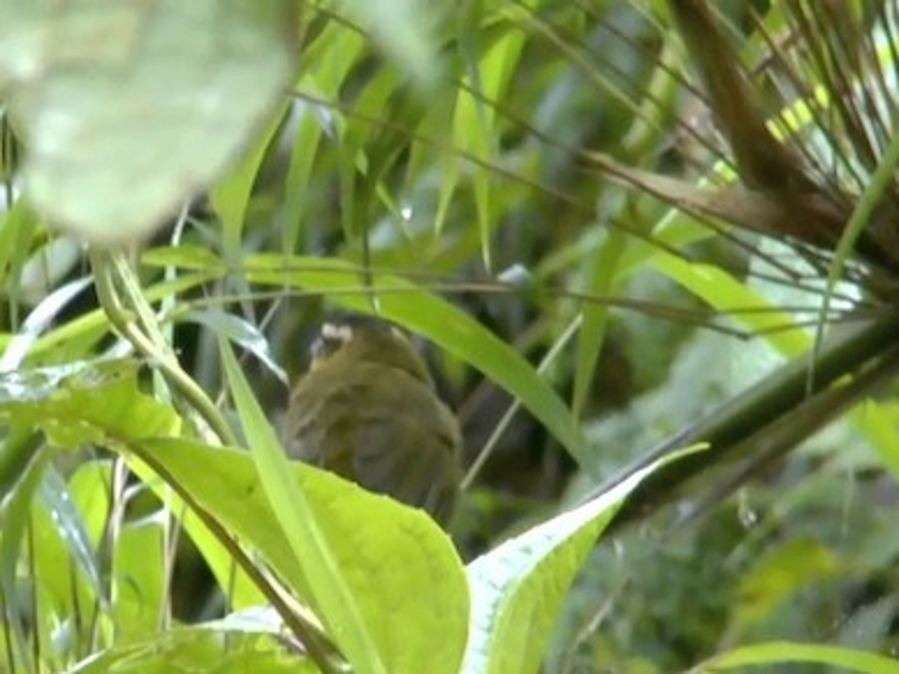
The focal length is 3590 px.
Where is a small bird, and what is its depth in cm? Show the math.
Pixel: (376, 415)
Edge pixels: (318, 337), (450, 517)
Apparent size = √((450 − 318)² + (517 − 337)²) = 223 px
Physical size ≈ 6.6 cm
Distance = focal length × physical size / apparent size = 3590 × 6.6 / 223 = 106.3 cm
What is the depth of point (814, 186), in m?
0.938
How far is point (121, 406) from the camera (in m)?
0.774
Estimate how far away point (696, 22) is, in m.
0.909
